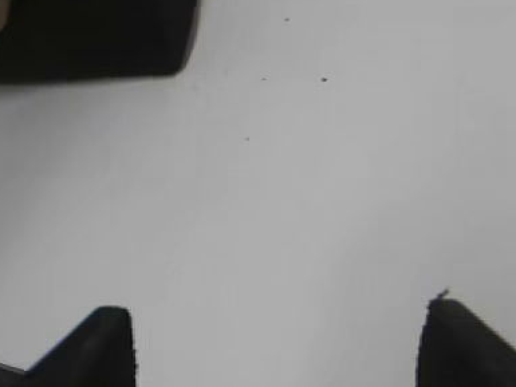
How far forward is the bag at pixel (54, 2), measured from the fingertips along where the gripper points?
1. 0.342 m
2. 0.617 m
1. 0.342 m
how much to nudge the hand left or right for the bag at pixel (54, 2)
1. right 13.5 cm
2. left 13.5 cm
2. left 13.5 cm
